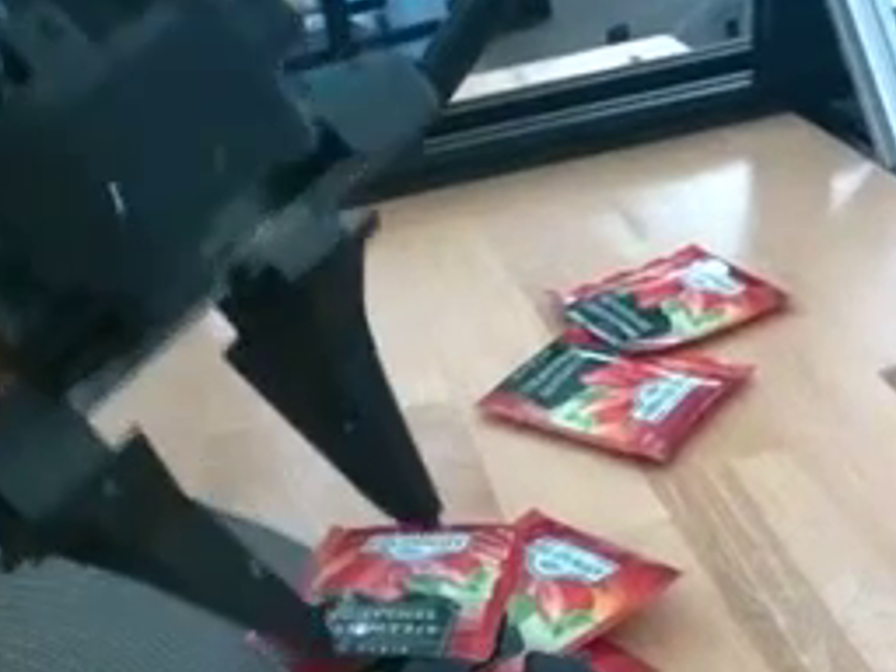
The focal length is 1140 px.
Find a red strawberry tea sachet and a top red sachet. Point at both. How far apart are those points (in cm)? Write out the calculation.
Red strawberry tea sachet: at (589, 393), depth ≈ 40.0 cm
Top red sachet: at (684, 299), depth ≈ 44.1 cm
Difference in the image plane ≈ 6.0 cm
Depth difference = 44.1 - 40.0 = 4.1 cm
Straight-line distance = √(difference in the image plane² + depth difference²) = √(6.0² + 4.1²) = 7.3 cm
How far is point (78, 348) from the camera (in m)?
0.223
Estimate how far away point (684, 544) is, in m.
0.334
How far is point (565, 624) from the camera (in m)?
0.295
